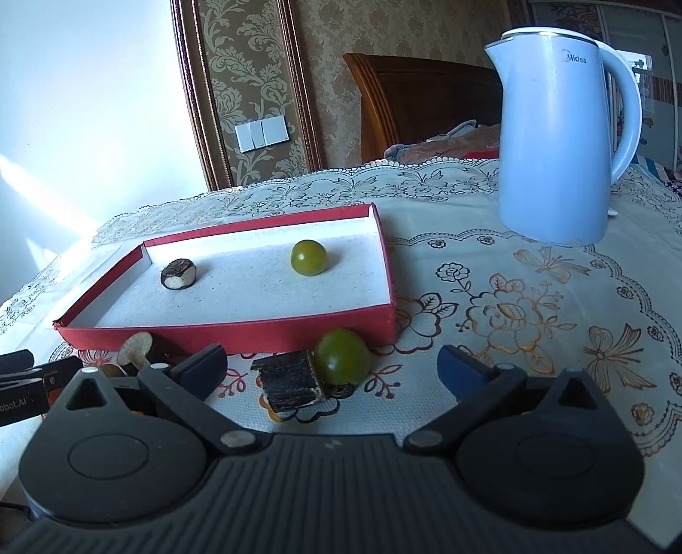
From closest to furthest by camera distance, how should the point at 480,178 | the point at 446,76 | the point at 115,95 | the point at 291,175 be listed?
the point at 480,178, the point at 115,95, the point at 291,175, the point at 446,76

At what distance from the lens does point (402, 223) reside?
0.37 meters

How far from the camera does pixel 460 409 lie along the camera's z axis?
0.07 meters

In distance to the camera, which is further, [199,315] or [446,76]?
[446,76]

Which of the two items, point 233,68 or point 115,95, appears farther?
point 233,68

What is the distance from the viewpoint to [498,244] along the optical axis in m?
0.30

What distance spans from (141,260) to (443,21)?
6.145 feet

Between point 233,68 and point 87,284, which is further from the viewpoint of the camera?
point 233,68

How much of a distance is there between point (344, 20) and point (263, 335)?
1.32 meters

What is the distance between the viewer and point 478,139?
1.20 meters

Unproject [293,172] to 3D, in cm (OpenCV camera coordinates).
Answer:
(-16.0, -35.8, 105.0)

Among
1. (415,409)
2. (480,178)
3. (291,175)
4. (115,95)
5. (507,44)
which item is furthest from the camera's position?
(291,175)

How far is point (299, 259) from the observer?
28.3 cm

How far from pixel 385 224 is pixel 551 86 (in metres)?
0.25

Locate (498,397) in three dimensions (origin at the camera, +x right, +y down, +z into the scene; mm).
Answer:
(40, 30, 70)

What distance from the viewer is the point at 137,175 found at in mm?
786

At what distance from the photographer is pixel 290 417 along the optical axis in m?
0.17

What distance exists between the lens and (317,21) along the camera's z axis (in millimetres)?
919

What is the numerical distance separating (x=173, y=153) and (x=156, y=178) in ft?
0.30

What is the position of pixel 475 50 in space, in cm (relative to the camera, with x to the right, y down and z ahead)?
(86.5, -141.9, 151.9)

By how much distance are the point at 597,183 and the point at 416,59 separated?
1.34 metres

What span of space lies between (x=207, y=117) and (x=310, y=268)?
776mm

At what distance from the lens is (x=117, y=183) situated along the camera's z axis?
2.502ft
